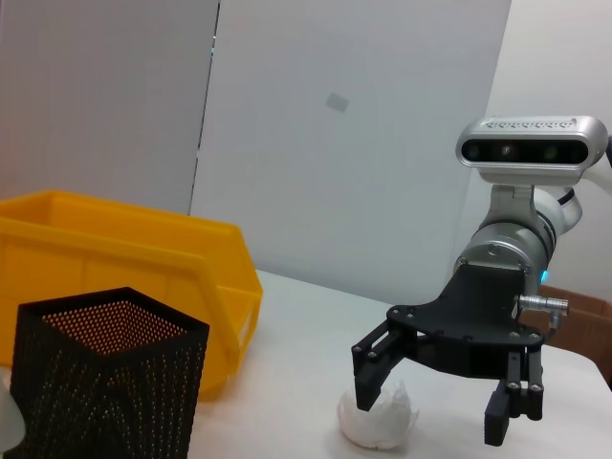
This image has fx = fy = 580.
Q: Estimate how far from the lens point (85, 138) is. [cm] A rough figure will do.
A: 62
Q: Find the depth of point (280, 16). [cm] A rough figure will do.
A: 81
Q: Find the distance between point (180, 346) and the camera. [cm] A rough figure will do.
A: 30
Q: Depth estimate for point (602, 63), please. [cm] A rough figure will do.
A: 226
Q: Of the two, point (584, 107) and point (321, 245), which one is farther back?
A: point (584, 107)
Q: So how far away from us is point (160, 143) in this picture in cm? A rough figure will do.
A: 76
